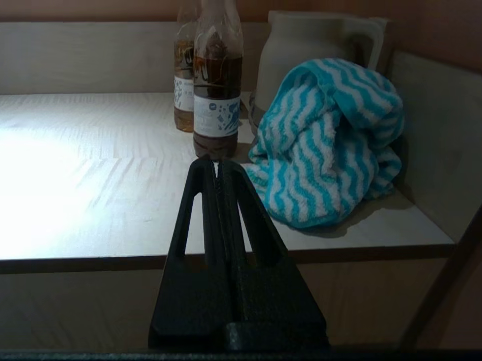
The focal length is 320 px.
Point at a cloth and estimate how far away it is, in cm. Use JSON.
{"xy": [326, 163], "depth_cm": 33.2}
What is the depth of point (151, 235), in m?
0.337
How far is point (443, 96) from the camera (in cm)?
33.5
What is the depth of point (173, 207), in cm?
37.7
